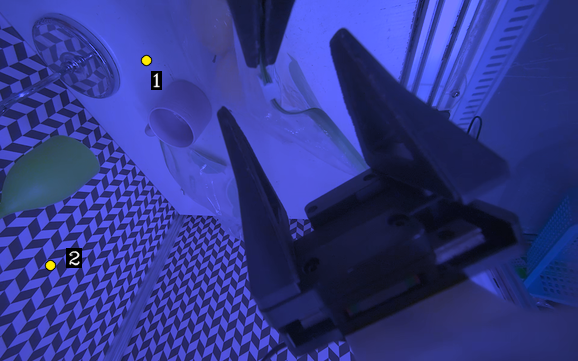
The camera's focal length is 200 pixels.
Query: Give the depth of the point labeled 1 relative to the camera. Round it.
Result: about 40 cm
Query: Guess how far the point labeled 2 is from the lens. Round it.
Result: about 45 cm
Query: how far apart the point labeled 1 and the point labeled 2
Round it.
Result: about 47 cm
